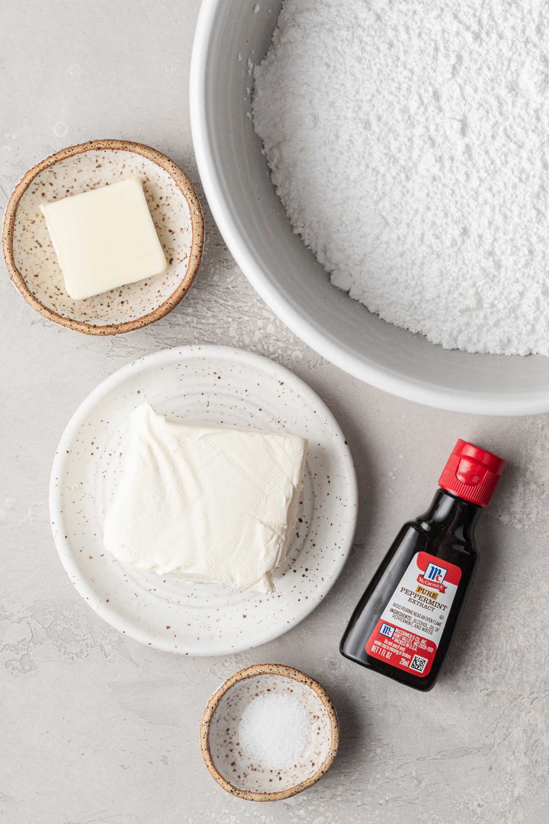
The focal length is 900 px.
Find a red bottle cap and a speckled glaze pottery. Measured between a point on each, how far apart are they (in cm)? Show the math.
Red bottle cap: at (472, 473), depth ≈ 35.1 cm
Speckled glaze pottery: at (220, 404), depth ≈ 37.8 cm
Difference across the image ≈ 10.4 cm
Depth difference = 37.8 − 35.1 = 2.7 cm
Straight-line distance = √(difference across the image² + depth difference²) = √(10.4² + 2.7²) = 10.7 cm
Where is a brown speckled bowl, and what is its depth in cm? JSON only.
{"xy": [228, 730], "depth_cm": 38.4}
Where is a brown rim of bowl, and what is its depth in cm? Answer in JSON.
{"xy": [252, 674], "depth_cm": 36.9}
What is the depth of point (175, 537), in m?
0.35
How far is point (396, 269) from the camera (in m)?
0.30
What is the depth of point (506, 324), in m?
0.31
